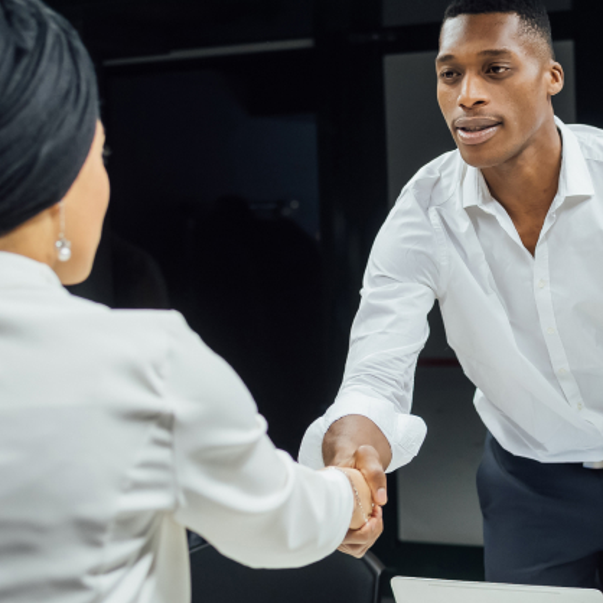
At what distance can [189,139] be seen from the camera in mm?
4739

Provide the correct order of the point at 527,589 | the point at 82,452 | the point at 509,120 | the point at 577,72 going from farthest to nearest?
the point at 577,72 → the point at 509,120 → the point at 527,589 → the point at 82,452

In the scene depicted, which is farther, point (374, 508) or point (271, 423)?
point (271, 423)

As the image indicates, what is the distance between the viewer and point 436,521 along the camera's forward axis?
15.1ft

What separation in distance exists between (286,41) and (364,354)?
245 cm

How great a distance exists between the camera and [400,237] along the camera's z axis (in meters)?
2.52

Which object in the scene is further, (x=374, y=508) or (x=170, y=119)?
(x=170, y=119)

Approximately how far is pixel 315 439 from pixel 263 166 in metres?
2.40

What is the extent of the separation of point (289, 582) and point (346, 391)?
568 millimetres

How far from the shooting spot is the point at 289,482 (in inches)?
41.9

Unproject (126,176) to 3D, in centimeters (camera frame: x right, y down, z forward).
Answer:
(-74, -53, 481)

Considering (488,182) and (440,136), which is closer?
(488,182)

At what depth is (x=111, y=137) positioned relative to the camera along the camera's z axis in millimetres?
4892

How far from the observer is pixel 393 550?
4569mm

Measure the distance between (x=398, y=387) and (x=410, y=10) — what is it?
223 cm

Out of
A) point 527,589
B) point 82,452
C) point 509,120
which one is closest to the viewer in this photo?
point 82,452

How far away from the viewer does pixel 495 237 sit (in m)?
2.48

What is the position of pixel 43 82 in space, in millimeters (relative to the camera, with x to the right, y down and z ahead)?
(-214, -182, 945)

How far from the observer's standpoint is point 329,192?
14.7 feet

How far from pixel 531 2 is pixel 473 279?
0.61m

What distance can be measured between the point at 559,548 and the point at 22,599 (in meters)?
1.72

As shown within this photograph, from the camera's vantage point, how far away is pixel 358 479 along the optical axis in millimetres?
1466

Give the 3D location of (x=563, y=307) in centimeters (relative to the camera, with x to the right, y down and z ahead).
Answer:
(56, 1, 242)
